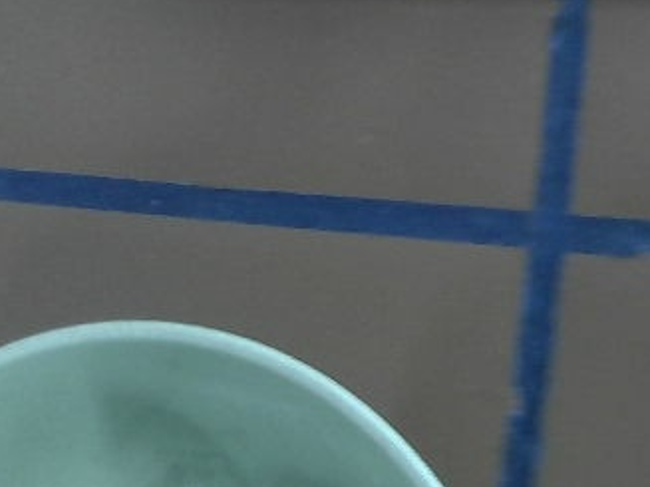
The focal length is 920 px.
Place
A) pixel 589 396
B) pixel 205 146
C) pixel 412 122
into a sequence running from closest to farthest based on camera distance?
pixel 589 396, pixel 412 122, pixel 205 146

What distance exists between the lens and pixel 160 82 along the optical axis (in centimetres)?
27.9

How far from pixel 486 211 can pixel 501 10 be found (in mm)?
55

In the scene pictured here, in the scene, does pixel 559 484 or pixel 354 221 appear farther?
pixel 354 221

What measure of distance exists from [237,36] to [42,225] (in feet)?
0.27

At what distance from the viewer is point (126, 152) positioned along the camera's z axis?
11.02 inches

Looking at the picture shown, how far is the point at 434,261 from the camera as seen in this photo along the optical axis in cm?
24.3

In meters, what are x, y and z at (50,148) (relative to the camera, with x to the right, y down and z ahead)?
(-0.082, -0.029, 0.289)

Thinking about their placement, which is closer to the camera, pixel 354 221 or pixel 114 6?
pixel 354 221

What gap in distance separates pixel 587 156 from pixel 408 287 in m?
0.06

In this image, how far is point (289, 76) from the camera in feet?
0.87

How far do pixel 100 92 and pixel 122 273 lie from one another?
0.182 ft

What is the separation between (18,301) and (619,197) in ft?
0.58

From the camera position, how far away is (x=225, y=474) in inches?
7.80

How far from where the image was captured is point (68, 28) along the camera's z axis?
0.29 metres

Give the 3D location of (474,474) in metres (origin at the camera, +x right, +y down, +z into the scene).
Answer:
(0.038, 0.059, 0.233)

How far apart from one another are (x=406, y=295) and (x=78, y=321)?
0.324 ft

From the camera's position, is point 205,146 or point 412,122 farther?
point 205,146

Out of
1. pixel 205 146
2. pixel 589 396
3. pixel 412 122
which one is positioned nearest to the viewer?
pixel 589 396

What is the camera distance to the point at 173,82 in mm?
277

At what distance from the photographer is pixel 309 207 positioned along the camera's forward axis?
10.16 inches

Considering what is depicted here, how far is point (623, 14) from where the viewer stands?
0.23 m

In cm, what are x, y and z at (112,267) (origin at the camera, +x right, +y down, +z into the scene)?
(-6.1, 0.7, 27.7)
